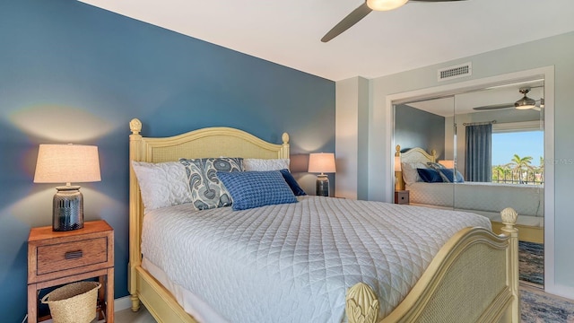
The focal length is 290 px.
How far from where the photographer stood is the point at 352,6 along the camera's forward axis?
2225 millimetres

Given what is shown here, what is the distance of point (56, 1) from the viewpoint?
6.82ft

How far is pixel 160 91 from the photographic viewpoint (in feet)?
8.41

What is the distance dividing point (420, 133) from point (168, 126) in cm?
316

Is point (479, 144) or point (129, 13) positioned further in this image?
point (479, 144)

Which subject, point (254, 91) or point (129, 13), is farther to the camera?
point (254, 91)

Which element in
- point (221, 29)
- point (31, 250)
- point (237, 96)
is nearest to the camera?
point (31, 250)

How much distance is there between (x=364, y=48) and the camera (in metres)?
3.03

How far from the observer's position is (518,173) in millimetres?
3031

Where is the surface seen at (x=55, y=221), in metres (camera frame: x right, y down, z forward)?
(-1.47, 0.38, 1.81)

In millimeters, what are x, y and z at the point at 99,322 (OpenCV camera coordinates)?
(-1333, 1142, 2029)

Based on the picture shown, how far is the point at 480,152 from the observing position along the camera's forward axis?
332 centimetres

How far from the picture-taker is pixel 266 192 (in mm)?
2248

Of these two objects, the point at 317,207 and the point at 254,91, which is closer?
the point at 317,207

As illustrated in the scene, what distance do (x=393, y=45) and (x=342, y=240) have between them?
8.05 ft

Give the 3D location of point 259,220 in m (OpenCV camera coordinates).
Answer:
(-0.16, 0.35, 1.69)

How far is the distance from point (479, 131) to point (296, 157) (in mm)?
2184

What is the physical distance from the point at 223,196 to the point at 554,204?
10.0 feet

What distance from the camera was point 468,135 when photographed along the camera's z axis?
3410 millimetres

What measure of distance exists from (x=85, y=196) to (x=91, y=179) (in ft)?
1.42

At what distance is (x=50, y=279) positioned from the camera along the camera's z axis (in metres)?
1.68

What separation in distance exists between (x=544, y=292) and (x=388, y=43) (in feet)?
9.26

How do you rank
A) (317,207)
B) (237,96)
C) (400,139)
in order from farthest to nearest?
(400,139), (237,96), (317,207)
